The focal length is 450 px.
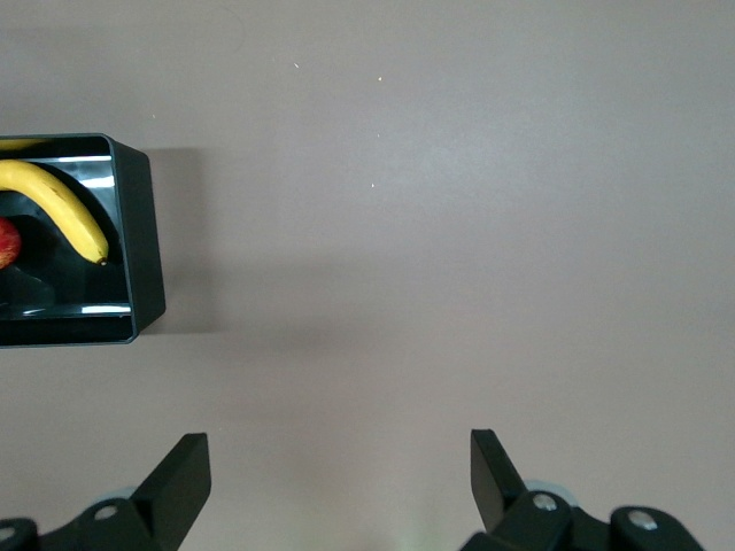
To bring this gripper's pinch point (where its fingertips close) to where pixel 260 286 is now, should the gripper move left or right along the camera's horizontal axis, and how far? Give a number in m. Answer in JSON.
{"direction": "left", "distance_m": 0.140}

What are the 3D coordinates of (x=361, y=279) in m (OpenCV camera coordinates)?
(-0.012, 0.003, 0.606)

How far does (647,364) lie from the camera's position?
62.0 cm

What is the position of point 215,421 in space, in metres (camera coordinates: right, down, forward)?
(-0.225, 0.210, 0.643)

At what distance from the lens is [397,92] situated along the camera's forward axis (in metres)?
0.565

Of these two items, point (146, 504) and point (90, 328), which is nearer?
point (146, 504)

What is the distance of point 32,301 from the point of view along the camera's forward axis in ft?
2.004

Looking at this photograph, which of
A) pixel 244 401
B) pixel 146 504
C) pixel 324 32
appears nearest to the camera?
pixel 146 504

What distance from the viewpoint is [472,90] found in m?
0.563

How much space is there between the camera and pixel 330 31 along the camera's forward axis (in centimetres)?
55.4

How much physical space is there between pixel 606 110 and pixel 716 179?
0.173 meters

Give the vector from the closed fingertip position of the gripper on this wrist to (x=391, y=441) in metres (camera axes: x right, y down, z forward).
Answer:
(0.041, 0.179, 0.481)

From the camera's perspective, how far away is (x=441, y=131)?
0.572 m

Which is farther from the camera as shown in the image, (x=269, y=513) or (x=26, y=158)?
(x=269, y=513)

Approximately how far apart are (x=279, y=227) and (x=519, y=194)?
0.321 m

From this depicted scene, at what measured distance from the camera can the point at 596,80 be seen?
559mm

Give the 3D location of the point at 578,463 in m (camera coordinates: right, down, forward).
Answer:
(0.305, 0.273, 0.647)

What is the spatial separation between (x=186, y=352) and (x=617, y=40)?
2.302ft

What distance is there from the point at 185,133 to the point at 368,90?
0.244 metres

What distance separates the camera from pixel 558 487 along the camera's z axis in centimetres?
65.2

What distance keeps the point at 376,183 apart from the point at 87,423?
1.785 feet

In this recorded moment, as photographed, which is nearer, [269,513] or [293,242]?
[293,242]

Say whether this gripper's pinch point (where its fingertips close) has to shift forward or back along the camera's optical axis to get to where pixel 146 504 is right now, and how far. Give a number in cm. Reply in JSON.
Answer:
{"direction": "back", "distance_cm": 5.1}

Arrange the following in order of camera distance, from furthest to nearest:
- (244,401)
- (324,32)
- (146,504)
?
1. (244,401)
2. (324,32)
3. (146,504)

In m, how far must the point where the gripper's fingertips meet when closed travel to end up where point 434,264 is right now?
0.455

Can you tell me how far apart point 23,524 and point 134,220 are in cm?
49.4

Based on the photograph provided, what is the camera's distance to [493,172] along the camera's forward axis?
580mm
